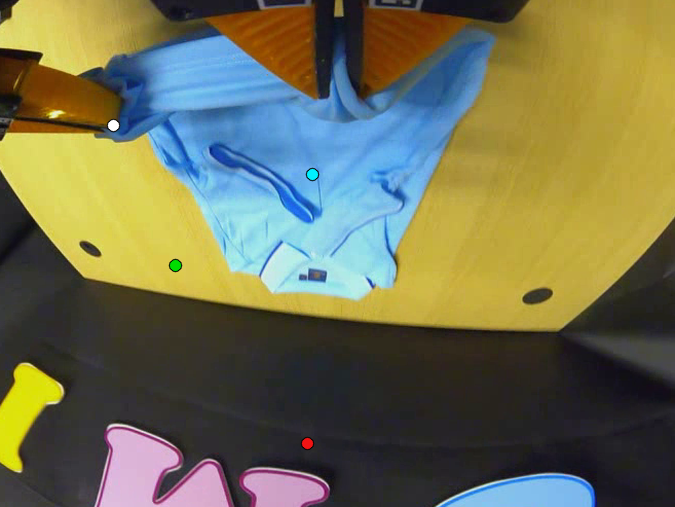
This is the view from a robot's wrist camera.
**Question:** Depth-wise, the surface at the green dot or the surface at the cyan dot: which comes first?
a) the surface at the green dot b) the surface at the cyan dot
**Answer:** b) the surface at the cyan dot

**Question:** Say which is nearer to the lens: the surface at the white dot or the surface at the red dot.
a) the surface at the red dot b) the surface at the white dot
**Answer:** b) the surface at the white dot

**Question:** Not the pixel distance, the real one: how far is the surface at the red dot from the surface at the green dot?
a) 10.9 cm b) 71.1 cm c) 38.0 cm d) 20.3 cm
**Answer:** c) 38.0 cm

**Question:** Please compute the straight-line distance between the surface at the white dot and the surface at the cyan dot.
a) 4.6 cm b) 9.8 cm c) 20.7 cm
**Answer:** c) 20.7 cm

